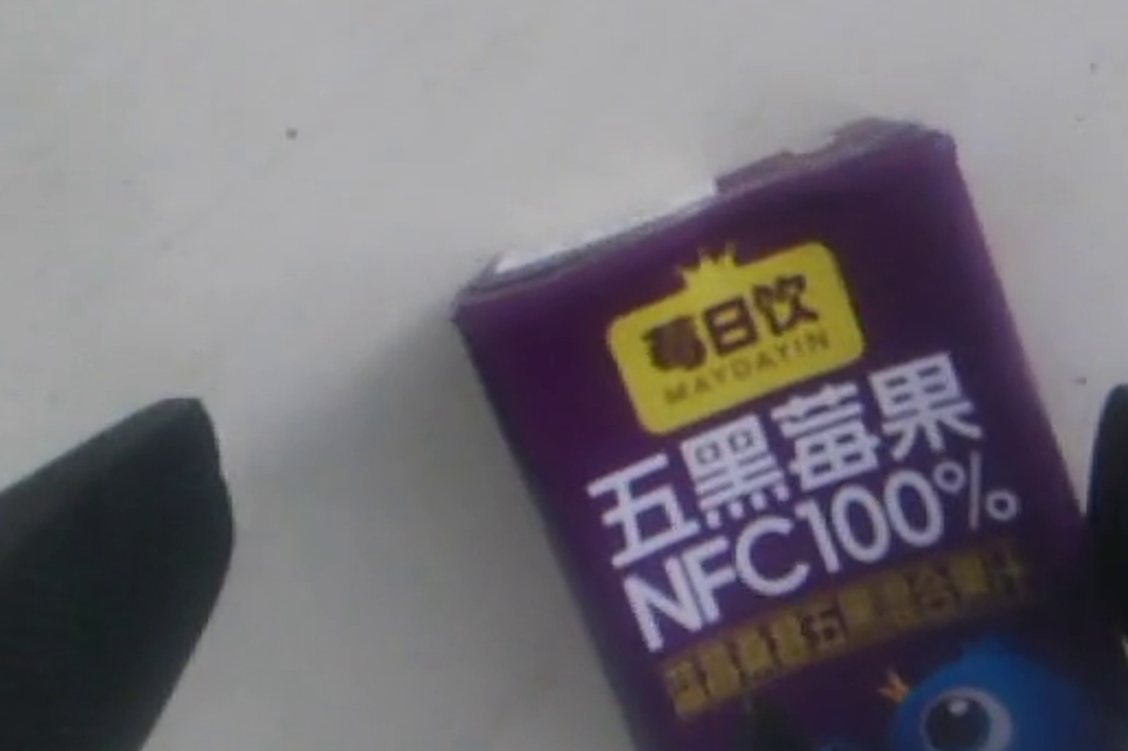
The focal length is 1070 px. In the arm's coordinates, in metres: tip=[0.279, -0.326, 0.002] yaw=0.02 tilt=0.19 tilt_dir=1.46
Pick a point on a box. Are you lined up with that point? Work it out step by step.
Box: pixel (809, 520)
Spot straight below the gripper: (676, 558)
Error right in the image ≈ 0.012 m
Error up in the image ≈ 0.011 m
Image right, in the arm's axes = (cos(yaw), sin(yaw)) = (cos(0.02), sin(0.02)) = (1.000, 0.020)
Image up, in the arm's axes = (-sin(yaw), cos(yaw)) = (-0.020, 1.000)
Move = error right × image right + error up × image up = 0.012 × (1.000, 0.020) + 0.011 × (-0.020, 1.000) = (0.012, 0.011) m
Target = tip + move = (0.279, -0.326) + (0.012, 0.011) = (0.291, -0.315) m
Distance to move = √(0.012² + 0.011²) = 0.016 m
Lined up (within 0.02 m)? 0.016 < 0.02, so yes
